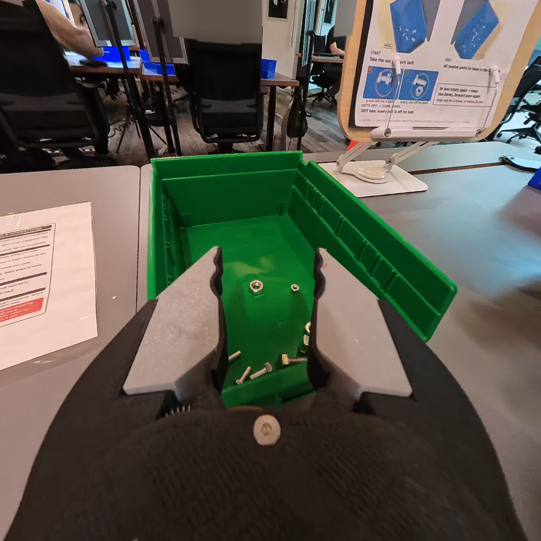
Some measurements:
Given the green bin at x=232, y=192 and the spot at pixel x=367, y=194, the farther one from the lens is the spot at pixel x=367, y=194.
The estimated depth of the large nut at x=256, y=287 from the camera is 28.4 cm.
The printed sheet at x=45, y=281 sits 27.4 cm from the camera.
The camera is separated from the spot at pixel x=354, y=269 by 26.5 cm.
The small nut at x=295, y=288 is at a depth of 28.7 cm.
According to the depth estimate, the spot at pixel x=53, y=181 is 43.0 cm from the camera.
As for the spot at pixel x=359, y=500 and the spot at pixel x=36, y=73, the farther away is the spot at pixel x=36, y=73.
